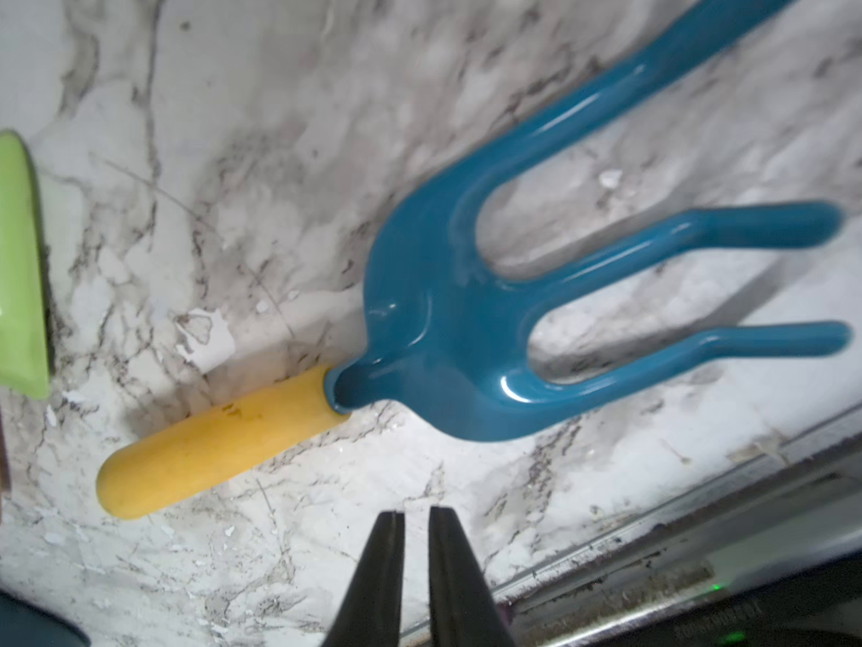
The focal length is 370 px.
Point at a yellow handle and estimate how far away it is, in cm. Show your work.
Position in the image: (160, 470)
Endpoints: (204, 412), (233, 476)
Apparent span = sqrt((233 - 204)**2 + (476 - 412)**2) = 70 px
True span ~ 2.1 cm
Depth = focal length * true span / apparent span = 370 * 2.1 / 70 = 11.1 cm
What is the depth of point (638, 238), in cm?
8.5
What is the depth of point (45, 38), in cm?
8.3
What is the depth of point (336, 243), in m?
0.097
